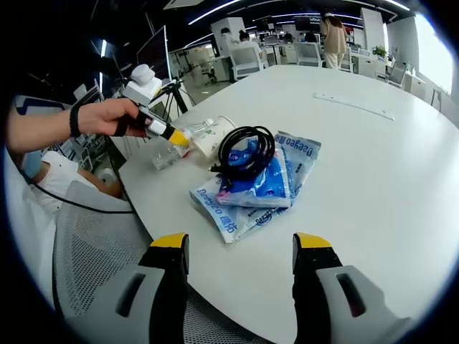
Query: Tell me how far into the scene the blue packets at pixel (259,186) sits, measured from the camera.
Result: about 0.182 m
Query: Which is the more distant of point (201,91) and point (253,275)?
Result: point (201,91)
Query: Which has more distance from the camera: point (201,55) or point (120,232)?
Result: point (201,55)
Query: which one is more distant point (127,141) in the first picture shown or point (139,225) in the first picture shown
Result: point (127,141) in the first picture shown
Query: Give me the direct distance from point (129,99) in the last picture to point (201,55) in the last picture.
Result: about 5.054 m
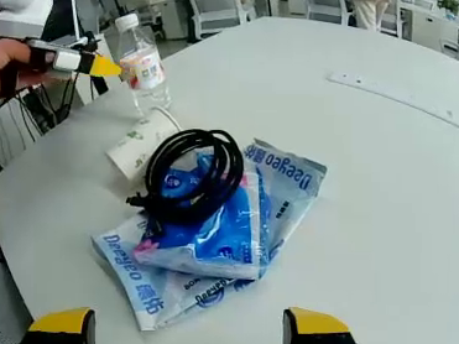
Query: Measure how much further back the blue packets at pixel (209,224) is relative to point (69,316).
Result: about 0.128 m
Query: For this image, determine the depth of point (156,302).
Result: about 0.177 m
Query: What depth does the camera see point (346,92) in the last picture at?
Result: about 0.415 m
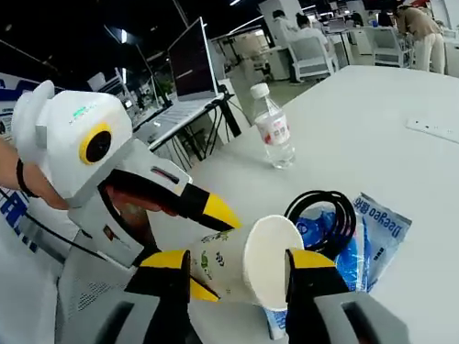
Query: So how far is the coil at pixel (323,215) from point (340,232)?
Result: about 0.037 m
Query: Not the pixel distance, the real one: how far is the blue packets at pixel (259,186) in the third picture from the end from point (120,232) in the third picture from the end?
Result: about 0.255 m
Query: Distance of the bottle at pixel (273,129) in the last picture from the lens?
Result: about 0.341 m
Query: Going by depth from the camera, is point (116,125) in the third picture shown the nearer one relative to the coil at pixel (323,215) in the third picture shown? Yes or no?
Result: yes
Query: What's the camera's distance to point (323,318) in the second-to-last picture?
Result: about 0.086 m
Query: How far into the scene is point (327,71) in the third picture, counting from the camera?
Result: about 1.839 m
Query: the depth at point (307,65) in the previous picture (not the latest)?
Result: about 0.514 m
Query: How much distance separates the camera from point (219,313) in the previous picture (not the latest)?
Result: about 0.178 m
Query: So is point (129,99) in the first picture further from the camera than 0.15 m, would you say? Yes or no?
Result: yes
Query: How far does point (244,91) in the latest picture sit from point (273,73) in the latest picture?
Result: about 0.799 m
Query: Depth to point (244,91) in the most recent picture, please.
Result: about 4.088 m
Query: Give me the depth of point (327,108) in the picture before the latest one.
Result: about 0.378 m
